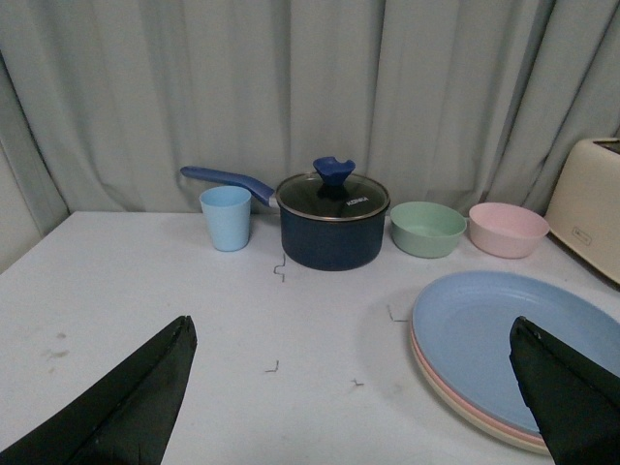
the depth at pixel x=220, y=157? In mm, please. It's 633 mm away.
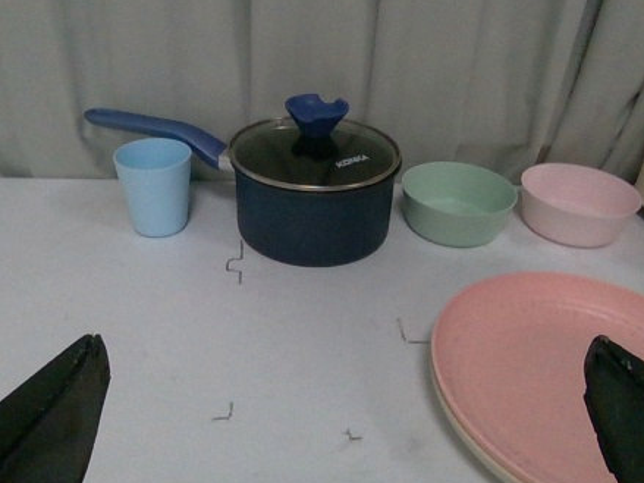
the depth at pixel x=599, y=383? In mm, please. It's 101 mm away.
